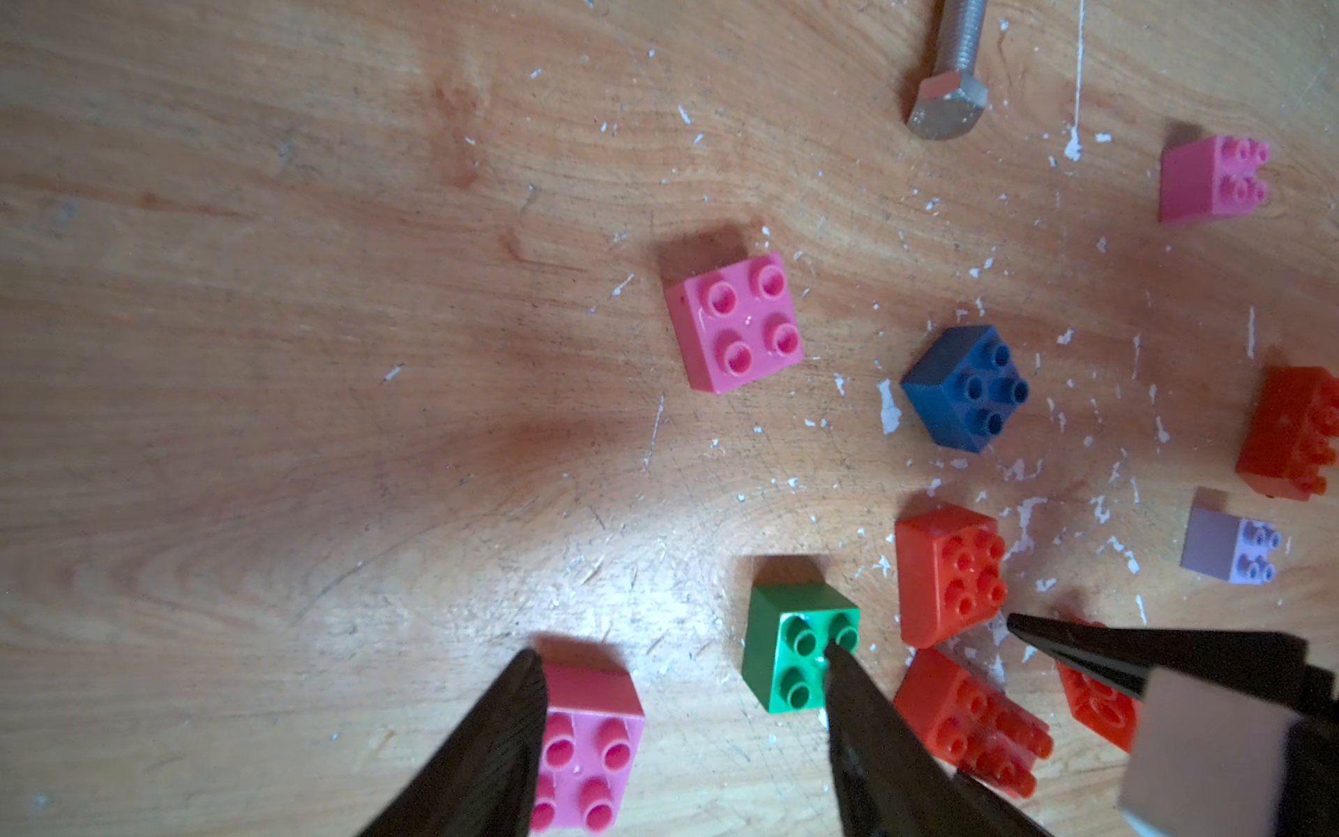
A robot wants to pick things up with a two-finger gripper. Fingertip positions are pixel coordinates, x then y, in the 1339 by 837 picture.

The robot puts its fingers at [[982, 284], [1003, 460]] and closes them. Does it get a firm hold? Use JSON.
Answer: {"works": false, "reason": "slips"}

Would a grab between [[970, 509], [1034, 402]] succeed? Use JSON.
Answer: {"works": false, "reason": "misses"}

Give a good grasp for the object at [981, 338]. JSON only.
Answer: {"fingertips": [[892, 322], [1006, 439]]}

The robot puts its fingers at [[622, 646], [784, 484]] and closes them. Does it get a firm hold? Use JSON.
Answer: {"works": false, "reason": "misses"}

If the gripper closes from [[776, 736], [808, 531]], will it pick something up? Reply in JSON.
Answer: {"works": true}

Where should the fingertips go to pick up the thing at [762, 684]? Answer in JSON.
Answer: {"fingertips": [[732, 718], [846, 559]]}

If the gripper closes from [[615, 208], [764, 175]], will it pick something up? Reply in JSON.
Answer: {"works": false, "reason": "misses"}

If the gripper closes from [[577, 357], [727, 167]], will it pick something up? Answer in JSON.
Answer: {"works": false, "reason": "slips"}

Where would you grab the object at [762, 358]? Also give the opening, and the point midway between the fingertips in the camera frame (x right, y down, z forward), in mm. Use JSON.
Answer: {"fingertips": [[648, 354], [797, 301]], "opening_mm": 54, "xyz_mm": [16, -24, 147]}

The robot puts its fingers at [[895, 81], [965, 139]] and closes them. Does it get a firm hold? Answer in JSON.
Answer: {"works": true}

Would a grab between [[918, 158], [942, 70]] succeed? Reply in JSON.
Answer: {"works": true}

